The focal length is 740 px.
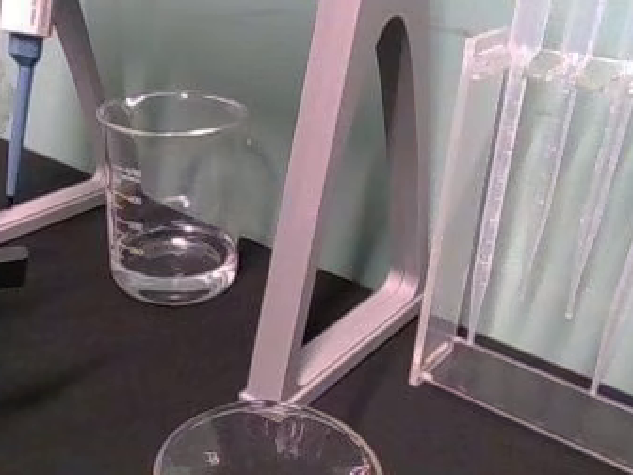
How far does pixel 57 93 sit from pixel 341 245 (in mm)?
314

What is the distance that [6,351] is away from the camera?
0.41 metres

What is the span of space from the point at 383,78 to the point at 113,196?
0.18m

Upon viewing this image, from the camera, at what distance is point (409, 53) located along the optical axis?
0.37 metres

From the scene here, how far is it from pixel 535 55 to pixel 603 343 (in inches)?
6.63

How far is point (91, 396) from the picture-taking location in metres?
0.38

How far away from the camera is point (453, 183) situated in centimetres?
36.5

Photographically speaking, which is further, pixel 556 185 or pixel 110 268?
pixel 110 268

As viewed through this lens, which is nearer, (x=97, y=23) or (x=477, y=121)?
(x=477, y=121)

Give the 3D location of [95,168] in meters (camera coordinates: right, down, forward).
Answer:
(-0.201, -0.063, 0.659)

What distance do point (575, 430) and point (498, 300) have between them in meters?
0.10

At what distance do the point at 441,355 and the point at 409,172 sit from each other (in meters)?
0.10

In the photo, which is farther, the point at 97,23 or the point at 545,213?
the point at 97,23

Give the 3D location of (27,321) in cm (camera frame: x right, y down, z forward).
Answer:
(-17.7, 5.1, 43.7)

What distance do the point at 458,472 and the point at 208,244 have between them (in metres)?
0.21

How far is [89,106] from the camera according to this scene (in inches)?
22.55

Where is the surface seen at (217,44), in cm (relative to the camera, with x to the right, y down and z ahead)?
(-7.1, -13.7, 52.6)

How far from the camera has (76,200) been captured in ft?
1.91

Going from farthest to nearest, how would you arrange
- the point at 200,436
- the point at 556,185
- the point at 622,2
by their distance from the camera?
the point at 556,185, the point at 622,2, the point at 200,436

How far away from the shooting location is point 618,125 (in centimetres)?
38.6

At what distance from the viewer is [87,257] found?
1.700 ft

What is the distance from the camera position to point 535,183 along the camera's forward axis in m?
0.42

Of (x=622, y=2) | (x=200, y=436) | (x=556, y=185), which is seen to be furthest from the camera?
(x=556, y=185)
